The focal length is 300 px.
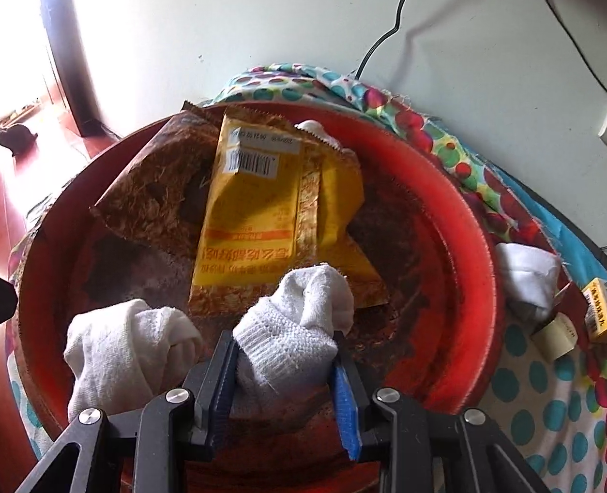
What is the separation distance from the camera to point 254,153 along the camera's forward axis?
18.1cm

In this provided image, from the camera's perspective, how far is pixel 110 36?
75.2 centimetres

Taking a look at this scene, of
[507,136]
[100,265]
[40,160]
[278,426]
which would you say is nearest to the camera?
[278,426]

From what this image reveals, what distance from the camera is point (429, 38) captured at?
0.282 metres

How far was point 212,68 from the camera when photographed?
22.10 inches

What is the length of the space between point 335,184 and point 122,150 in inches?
7.65

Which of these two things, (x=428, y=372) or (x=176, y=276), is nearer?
(x=428, y=372)

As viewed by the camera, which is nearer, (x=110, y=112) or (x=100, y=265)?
(x=100, y=265)

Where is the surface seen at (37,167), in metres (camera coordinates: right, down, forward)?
(-1.796, -0.587, 1.374)

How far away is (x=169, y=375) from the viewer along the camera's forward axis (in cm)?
11.1

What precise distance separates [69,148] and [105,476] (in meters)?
2.206

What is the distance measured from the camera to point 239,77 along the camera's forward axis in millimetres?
379

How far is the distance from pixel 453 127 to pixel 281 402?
383 mm

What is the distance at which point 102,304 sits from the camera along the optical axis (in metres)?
0.163

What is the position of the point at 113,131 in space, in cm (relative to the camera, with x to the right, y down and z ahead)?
(-101.9, -65.2, 130.5)

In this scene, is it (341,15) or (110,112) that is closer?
(341,15)

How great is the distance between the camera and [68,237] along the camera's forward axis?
18.2 centimetres

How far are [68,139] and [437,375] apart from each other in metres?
2.406

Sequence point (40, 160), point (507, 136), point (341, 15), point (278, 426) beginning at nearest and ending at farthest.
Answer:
point (278, 426)
point (507, 136)
point (341, 15)
point (40, 160)

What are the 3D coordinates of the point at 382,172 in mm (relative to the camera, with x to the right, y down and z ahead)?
(74, -69, 265)

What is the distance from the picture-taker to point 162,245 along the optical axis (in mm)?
162

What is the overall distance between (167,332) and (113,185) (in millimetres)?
107

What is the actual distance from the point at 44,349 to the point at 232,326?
12.1 cm
